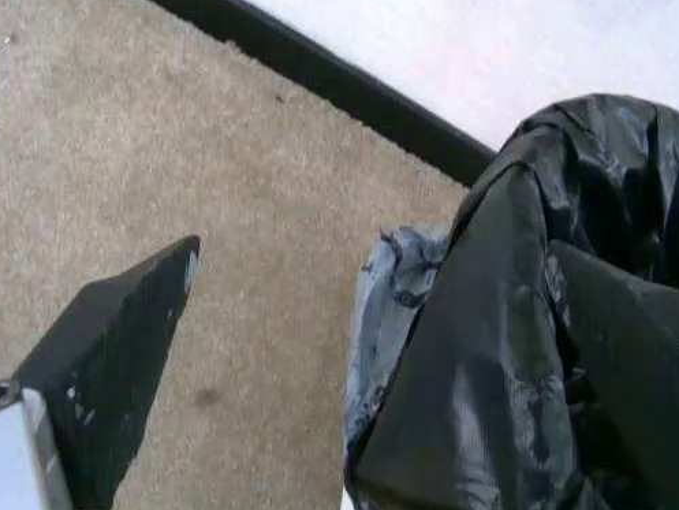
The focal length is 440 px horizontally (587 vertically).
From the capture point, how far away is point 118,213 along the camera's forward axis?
16.18 inches

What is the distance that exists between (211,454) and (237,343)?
0.07 metres

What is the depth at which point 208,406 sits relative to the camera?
373 mm

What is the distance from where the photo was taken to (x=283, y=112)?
1.710 ft

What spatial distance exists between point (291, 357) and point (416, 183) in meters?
0.24

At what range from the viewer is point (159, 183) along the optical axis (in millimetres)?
436

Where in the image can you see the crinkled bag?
[556,332]

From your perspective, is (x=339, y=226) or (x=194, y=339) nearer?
(x=194, y=339)

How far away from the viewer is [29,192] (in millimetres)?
391

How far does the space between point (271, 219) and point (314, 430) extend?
0.549 ft

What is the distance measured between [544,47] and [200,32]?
384 mm

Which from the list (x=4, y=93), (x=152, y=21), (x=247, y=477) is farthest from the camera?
(x=152, y=21)

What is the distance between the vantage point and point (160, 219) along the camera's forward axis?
1.388 feet

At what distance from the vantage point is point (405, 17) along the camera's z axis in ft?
1.52

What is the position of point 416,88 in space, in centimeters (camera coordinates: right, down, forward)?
(8.8, -14.4, 51.3)

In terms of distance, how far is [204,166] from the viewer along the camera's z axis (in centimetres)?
46.0

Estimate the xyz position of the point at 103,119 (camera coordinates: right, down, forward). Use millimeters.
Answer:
(-240, -103, 443)
